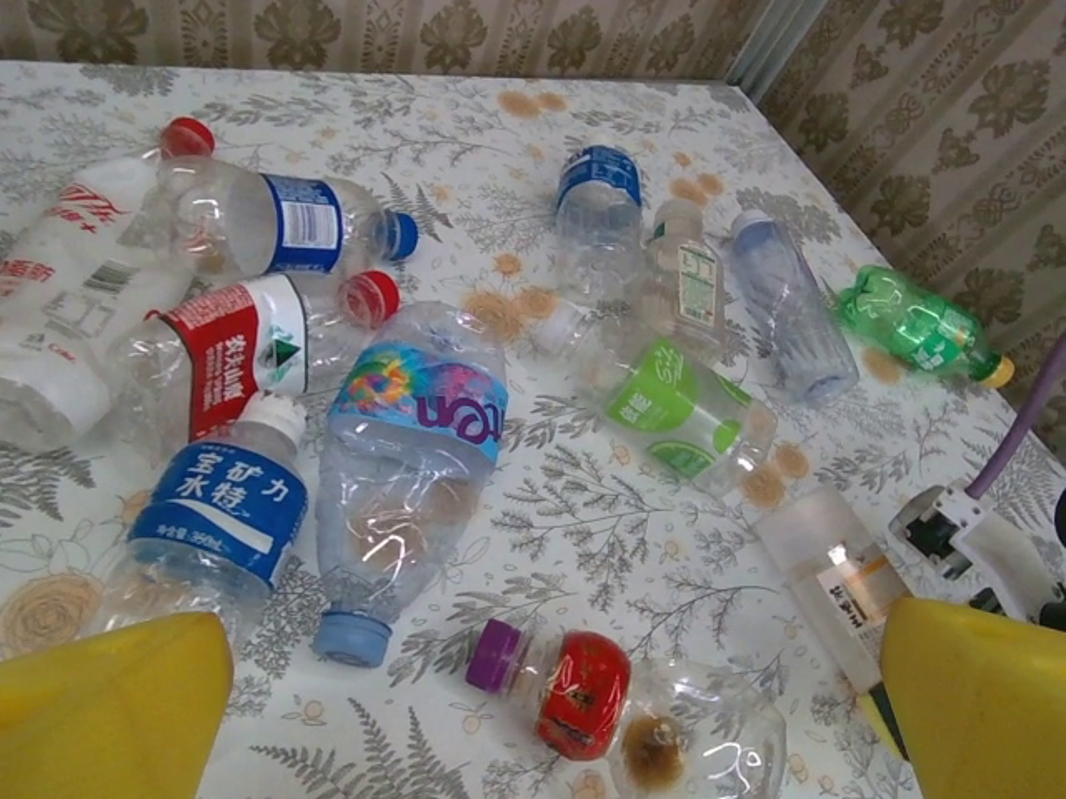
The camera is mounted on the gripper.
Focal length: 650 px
- quick one: in the image, would the milky white plastic bottle @ x=84, y=275 go down or up to get to the blue-labelled bottle @ x=417, y=415?
= down
- Which direction, right or left, gets the milky white plastic bottle @ x=84, y=275 over to the blue-labelled bottle @ x=417, y=415?
= right
- Which side of the image would the green bottle @ x=923, y=328 move toward on its way to the white cap @ x=278, y=411, the left or the right?
= left
- From where the camera sits, is the white cap @ x=278, y=411 closer or farther than the green bottle @ x=923, y=328?
= closer
- Would carrying the milky white plastic bottle @ x=84, y=275 to the green bottle @ x=923, y=328 move it farther from the camera or closer to the camera?
= farther
